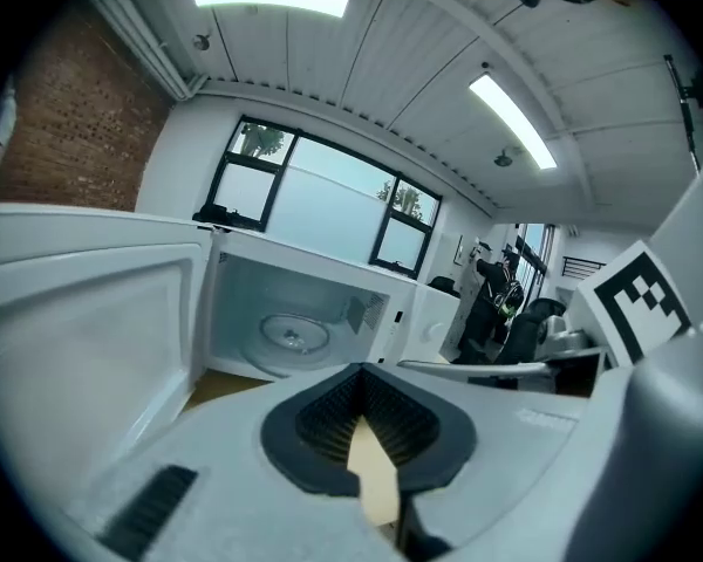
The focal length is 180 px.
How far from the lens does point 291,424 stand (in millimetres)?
52

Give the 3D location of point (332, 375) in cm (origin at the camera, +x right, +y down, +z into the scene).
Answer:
(-1.1, 5.3, 9.2)

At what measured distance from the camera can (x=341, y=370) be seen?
9.7 centimetres

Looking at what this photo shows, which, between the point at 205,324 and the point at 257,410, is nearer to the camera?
the point at 257,410

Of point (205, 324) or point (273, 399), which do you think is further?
point (205, 324)

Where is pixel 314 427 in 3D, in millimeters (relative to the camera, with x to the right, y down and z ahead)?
(-16, 64, 64)

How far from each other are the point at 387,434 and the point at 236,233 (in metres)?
0.262

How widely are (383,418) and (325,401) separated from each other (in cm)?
3.9

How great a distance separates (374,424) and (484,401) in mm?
66

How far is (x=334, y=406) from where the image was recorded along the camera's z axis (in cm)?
7.8

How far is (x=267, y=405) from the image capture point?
0.061m

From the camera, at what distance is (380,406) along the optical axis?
0.088 meters

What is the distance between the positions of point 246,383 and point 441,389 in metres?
0.317

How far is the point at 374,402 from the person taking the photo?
0.092 meters

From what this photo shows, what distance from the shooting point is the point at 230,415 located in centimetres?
5.1

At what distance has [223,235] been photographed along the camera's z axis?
0.659 ft

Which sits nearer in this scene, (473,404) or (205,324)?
(473,404)
